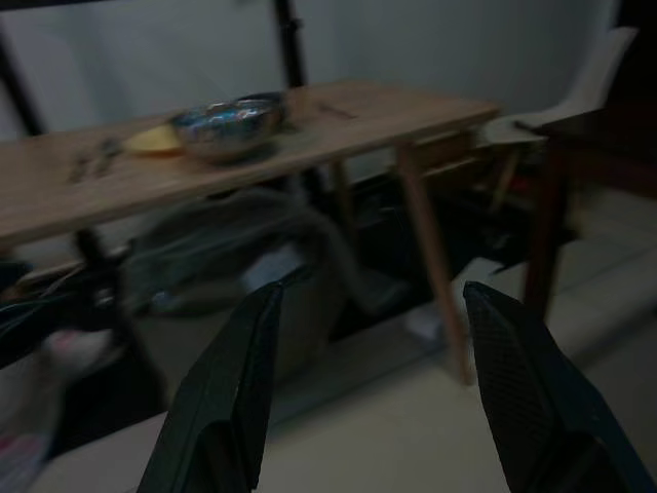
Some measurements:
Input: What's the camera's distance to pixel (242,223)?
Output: 95.4 centimetres
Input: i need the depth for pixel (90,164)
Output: 70.2 centimetres
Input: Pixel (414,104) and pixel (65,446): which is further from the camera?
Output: Pixel (65,446)
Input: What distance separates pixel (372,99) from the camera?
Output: 86.3 centimetres
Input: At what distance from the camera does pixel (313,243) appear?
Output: 92.7 centimetres
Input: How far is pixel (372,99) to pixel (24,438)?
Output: 105.3 centimetres
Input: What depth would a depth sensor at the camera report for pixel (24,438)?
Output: 91.1 centimetres
